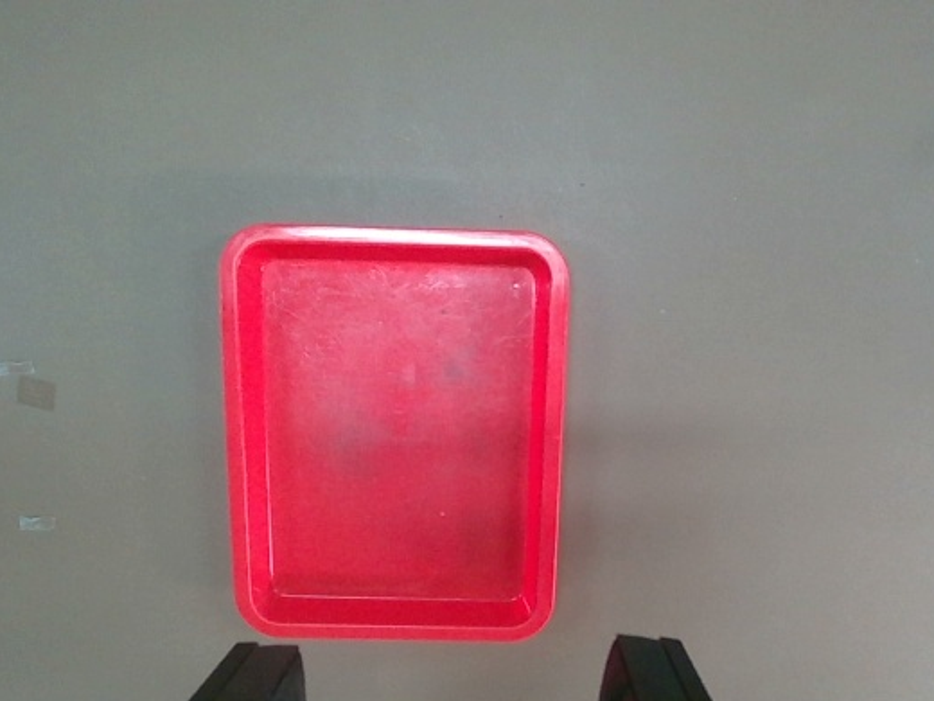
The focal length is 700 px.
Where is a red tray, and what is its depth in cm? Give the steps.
Position in the image: (394, 358)
Opposite edges: (391, 636), (395, 230)
Size in pixels = √((395 − 391)² + (636 − 230)²) = 406 px
Real size ≈ 33.0 cm
Distance = focal length × real size ÷ size in pixels = 700 × 33.0 ÷ 406 = 56.9 cm
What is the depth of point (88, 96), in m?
0.52
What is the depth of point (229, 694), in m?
0.17
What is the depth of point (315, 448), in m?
0.58
